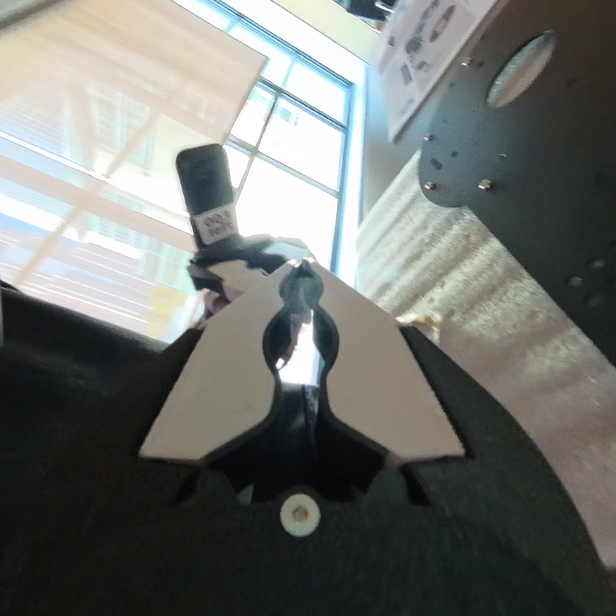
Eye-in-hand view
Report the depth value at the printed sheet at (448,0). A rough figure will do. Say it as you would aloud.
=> fourteen inches
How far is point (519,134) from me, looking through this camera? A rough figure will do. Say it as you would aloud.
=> seven inches
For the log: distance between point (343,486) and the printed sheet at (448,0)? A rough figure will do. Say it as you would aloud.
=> nineteen inches
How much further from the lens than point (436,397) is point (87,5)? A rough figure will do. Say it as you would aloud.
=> ninety-one inches
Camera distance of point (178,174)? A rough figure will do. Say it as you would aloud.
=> eleven inches
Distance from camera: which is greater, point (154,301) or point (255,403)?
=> point (154,301)
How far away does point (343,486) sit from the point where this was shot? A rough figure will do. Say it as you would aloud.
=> eight inches
